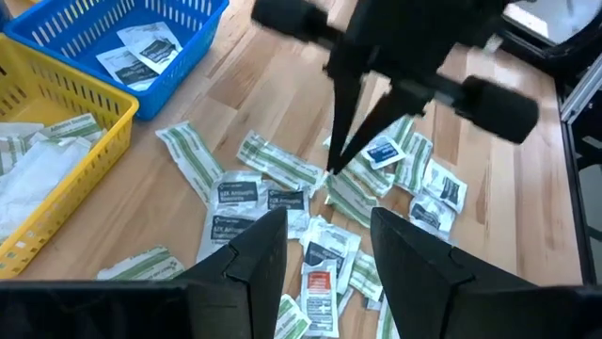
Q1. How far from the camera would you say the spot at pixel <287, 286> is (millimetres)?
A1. 257 mm

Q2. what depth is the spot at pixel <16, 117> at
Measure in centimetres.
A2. 24.9 cm

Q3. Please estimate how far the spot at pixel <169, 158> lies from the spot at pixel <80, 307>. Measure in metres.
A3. 0.261 m

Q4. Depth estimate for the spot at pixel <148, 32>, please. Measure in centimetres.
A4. 31.9 cm

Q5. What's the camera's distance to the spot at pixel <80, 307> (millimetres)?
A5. 34 mm

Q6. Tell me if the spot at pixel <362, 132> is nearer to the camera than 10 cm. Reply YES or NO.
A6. NO

